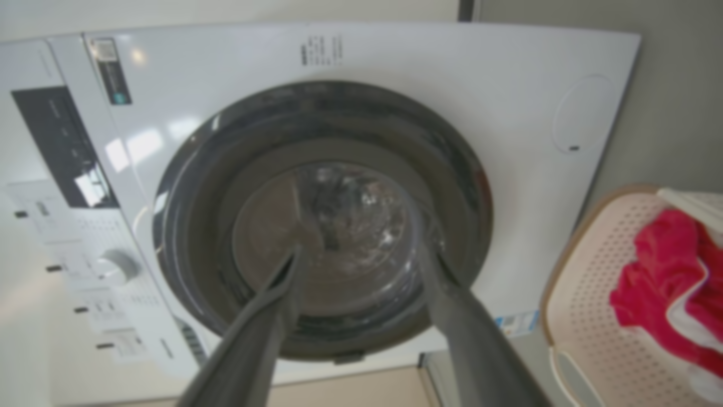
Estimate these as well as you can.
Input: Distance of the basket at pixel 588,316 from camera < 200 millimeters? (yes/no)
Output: no
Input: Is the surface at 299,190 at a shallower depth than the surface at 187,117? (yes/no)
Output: no
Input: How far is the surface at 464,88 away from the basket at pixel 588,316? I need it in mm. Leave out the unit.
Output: 391
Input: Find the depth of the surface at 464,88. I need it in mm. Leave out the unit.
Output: 323
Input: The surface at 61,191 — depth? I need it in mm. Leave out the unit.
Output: 340
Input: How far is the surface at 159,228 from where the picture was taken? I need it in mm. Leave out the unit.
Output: 341
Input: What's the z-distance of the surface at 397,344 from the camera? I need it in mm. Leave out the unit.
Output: 515
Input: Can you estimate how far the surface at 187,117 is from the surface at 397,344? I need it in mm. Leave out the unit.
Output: 493
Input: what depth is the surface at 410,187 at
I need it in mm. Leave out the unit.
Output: 358
